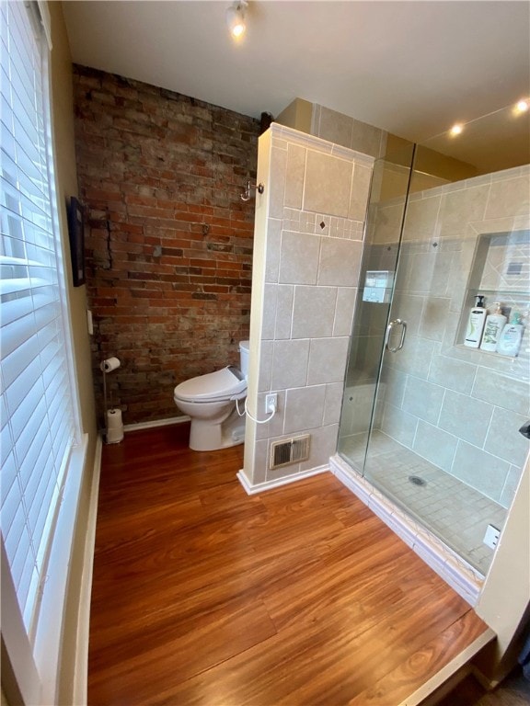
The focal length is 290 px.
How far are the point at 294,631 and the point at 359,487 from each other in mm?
834

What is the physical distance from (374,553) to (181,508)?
1011 mm

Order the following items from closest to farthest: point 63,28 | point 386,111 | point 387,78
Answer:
point 63,28
point 387,78
point 386,111

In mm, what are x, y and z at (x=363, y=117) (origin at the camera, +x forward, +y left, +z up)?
(2090, -722, 1722)

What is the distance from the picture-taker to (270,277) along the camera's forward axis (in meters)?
1.43

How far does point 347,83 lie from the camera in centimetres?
175

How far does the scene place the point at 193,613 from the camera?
3.59ft

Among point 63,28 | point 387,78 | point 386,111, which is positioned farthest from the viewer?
point 386,111

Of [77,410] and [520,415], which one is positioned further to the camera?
[520,415]

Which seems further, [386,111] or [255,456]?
[386,111]

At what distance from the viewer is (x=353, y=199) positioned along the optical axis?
155cm

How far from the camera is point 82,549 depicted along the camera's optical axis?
1.18 meters

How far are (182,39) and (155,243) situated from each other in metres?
1.11

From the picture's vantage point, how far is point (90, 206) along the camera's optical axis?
75.4 inches

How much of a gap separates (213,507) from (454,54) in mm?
2771

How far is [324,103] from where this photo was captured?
196cm

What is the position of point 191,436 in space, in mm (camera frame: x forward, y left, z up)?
(2113, 540, -614)

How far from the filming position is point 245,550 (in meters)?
1.36

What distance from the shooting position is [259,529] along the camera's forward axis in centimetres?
147

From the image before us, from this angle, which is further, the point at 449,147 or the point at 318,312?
the point at 449,147

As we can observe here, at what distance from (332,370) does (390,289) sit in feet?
2.45

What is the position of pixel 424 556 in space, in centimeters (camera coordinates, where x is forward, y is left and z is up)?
(136, -76, -97)

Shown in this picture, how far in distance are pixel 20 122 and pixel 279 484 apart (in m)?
1.90
